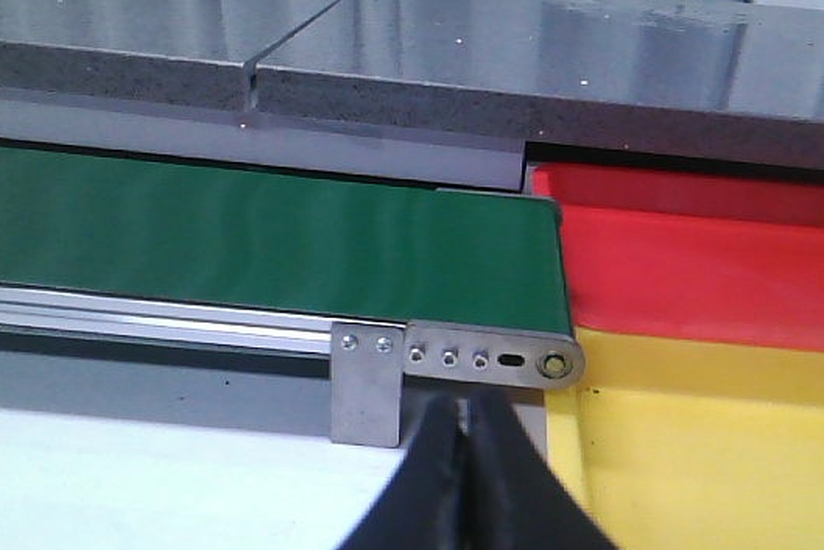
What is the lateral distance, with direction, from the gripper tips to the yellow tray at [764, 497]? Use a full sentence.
I need to move sideways to line up with the yellow tray at [764, 497], and the move is 13.3 centimetres right.
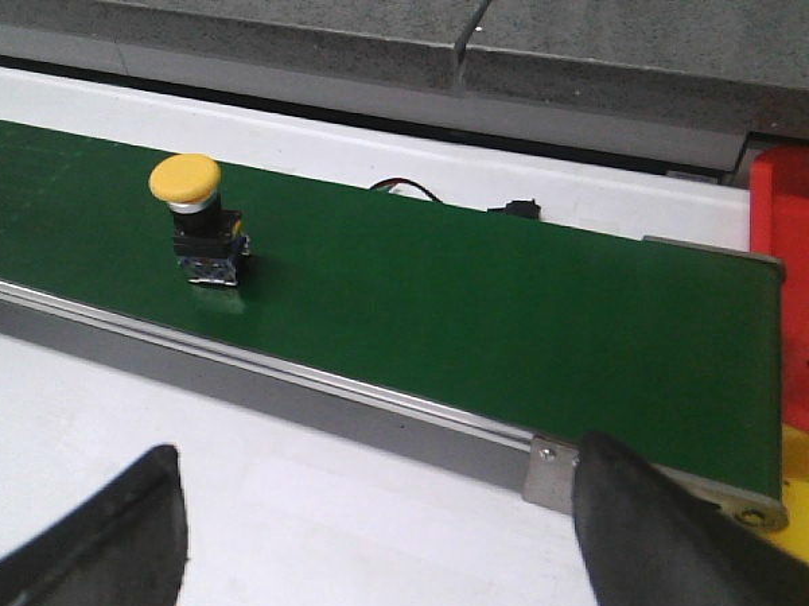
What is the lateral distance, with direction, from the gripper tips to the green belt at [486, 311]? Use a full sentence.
I need to move sideways to line up with the green belt at [486, 311], and the move is 5.9 centimetres right.
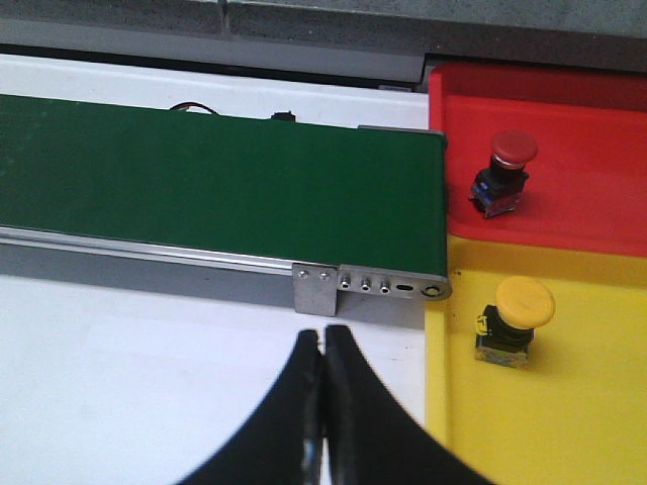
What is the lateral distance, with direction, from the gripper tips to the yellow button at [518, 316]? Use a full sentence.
I need to move sideways to line up with the yellow button at [518, 316], and the move is 12.3 centimetres right.
